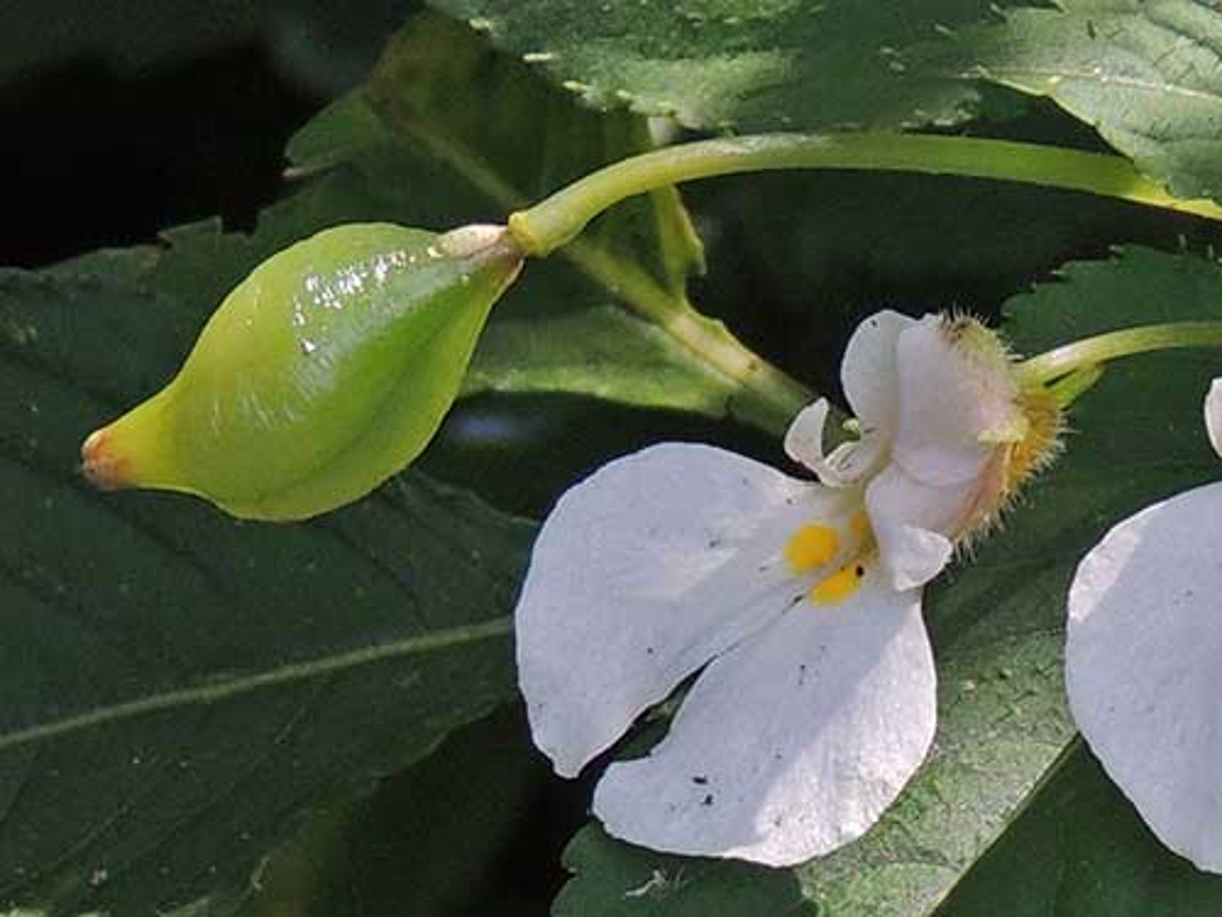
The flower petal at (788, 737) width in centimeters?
~1cm

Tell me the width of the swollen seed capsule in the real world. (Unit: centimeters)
~1cm

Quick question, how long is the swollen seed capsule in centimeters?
~2cm

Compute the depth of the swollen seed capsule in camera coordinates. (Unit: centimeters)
~16cm

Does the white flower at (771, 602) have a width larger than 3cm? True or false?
False

